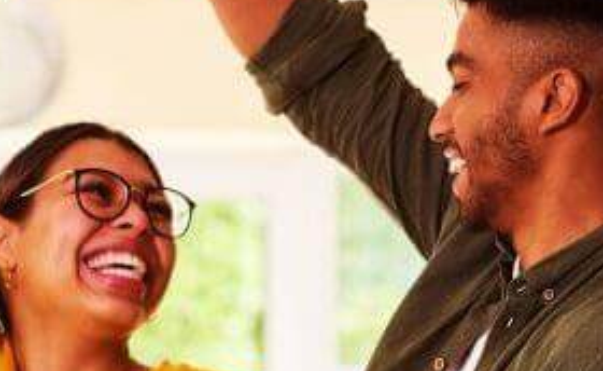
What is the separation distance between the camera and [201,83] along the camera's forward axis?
658 cm

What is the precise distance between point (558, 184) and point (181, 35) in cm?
483

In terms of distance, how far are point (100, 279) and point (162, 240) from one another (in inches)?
3.2

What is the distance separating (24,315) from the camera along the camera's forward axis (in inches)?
89.1

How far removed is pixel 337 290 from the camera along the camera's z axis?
7.00 meters

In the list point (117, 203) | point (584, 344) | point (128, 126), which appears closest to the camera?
point (584, 344)

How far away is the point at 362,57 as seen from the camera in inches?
89.0

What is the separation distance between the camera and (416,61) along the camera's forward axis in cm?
660

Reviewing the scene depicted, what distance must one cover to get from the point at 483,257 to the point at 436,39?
4.64 metres

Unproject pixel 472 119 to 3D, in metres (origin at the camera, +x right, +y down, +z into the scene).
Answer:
(0.14, -0.05, 1.81)

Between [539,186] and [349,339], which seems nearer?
[539,186]

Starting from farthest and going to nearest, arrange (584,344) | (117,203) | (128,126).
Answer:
1. (128,126)
2. (117,203)
3. (584,344)

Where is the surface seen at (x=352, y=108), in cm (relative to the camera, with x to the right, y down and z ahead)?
(5, -8, 224)

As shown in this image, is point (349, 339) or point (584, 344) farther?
point (349, 339)

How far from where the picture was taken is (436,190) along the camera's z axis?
2207 millimetres

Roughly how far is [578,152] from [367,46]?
0.53m

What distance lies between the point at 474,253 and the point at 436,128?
0.61 ft

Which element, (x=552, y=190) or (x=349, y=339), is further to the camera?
(x=349, y=339)

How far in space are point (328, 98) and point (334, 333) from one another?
4.73 metres

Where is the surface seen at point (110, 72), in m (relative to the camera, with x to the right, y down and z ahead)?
(-0.57, -0.34, 6.53)

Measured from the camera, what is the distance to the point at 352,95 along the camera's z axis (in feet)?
7.36

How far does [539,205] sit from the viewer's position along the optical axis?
5.93 ft

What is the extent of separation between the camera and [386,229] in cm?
700
